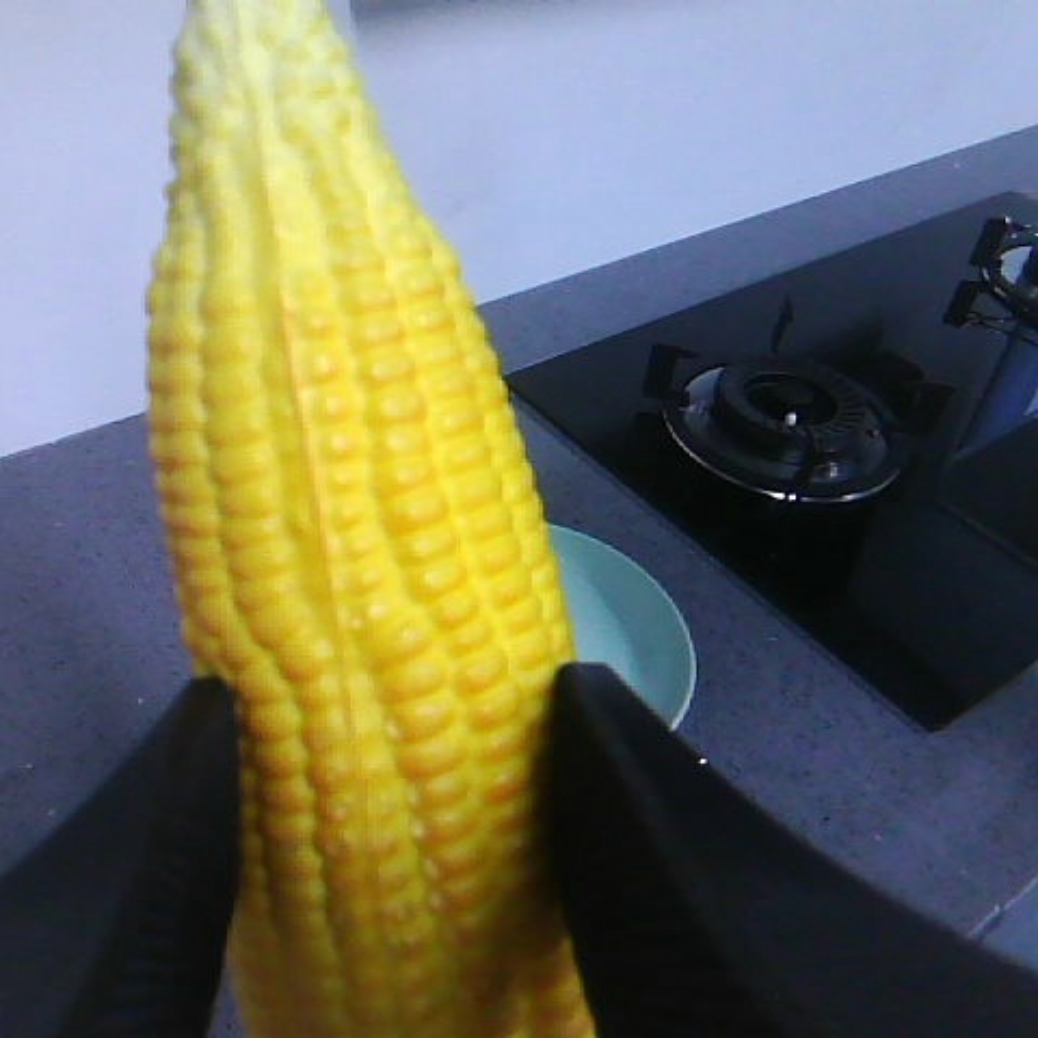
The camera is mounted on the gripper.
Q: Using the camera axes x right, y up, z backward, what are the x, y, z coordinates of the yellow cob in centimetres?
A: (-0.2, -1.0, -10.7)
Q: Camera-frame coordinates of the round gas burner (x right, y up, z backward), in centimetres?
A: (27.6, 3.1, -73.7)
